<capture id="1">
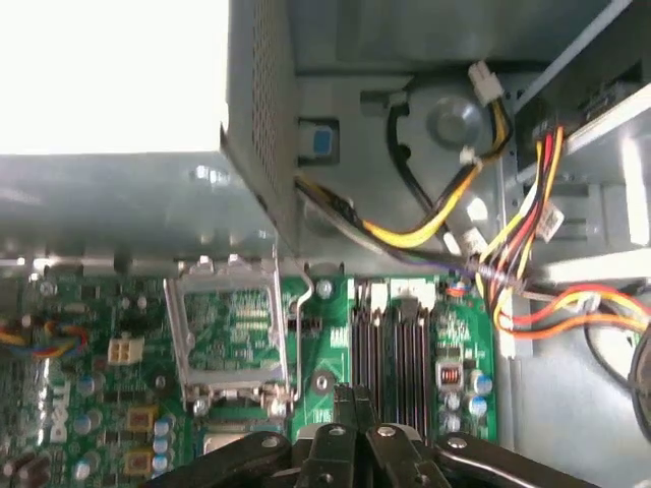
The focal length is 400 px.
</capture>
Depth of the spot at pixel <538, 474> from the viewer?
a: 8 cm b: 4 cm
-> a
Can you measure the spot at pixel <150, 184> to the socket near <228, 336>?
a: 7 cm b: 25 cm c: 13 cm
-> c
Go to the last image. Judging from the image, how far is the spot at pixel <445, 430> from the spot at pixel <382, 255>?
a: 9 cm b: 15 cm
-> a
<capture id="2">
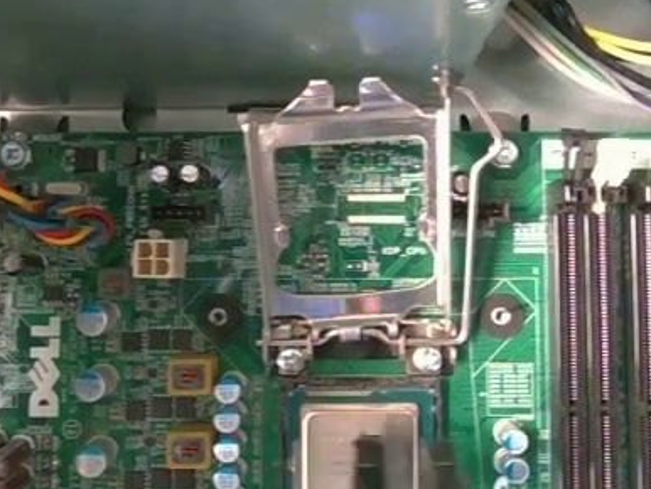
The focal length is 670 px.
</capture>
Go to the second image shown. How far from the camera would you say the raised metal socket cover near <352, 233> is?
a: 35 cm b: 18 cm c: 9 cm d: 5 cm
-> b
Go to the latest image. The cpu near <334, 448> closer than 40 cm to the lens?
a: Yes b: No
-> a
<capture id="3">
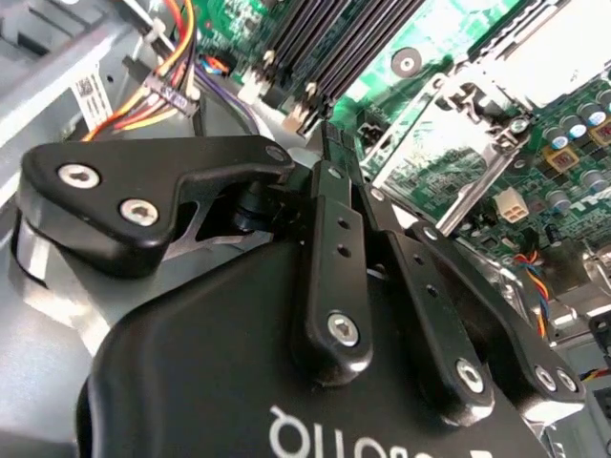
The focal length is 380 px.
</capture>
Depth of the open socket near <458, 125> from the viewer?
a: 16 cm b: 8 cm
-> a
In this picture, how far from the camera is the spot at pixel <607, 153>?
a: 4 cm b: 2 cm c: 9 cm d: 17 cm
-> d
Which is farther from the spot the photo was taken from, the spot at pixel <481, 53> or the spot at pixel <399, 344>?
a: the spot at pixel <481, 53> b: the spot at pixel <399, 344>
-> a
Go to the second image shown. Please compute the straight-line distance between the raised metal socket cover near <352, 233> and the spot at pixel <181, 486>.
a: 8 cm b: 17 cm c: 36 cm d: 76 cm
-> a
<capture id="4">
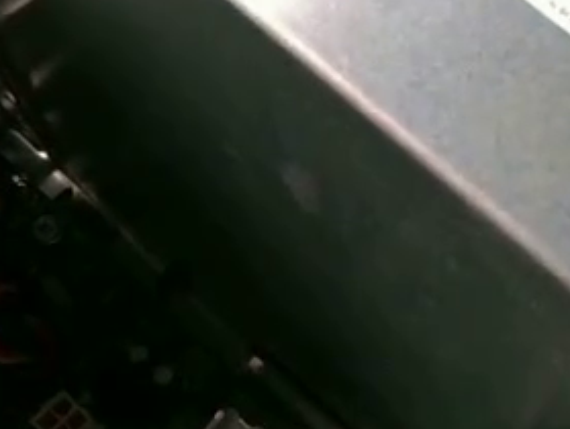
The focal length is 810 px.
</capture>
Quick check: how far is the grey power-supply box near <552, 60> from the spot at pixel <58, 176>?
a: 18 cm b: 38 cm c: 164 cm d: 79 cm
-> a
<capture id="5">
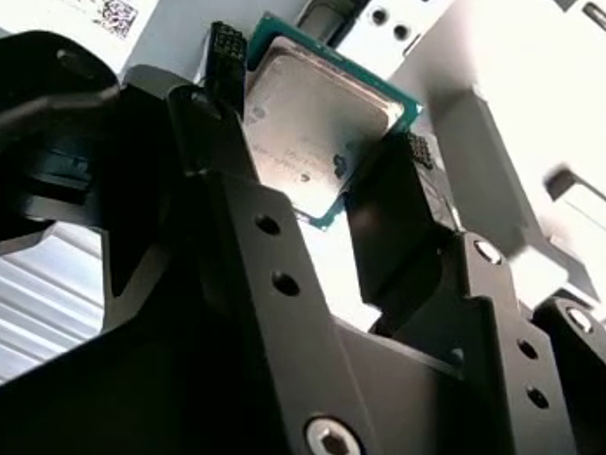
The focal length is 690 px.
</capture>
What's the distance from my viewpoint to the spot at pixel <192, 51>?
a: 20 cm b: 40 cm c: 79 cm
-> a
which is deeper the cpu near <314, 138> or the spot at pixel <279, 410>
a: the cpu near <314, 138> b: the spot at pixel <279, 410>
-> a
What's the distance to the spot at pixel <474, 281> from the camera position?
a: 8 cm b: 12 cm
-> b
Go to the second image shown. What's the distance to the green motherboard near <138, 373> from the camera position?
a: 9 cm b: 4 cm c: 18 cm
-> c
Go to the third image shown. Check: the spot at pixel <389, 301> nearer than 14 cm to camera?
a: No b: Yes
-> b
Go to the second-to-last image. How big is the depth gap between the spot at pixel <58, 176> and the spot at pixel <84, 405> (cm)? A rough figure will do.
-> 3 cm
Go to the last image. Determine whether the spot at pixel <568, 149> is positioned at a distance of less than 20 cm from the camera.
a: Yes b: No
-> b
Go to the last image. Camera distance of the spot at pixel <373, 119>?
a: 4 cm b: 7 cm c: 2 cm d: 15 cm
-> d
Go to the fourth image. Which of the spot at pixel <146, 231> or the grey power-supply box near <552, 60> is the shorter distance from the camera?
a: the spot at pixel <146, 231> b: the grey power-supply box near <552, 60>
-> b
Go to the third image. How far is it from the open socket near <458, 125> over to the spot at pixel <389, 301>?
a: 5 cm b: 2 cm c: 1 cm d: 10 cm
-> d
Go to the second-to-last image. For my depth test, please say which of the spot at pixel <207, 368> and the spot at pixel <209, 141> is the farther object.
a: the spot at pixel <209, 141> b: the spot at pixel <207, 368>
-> b
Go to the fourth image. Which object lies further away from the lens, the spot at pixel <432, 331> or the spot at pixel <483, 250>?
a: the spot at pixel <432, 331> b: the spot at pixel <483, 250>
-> a
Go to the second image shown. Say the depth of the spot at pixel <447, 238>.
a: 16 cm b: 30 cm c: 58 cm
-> a
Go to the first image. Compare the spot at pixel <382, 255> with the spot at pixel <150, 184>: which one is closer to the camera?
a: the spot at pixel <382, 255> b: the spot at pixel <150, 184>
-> b
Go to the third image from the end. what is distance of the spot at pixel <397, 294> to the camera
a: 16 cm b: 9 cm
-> b
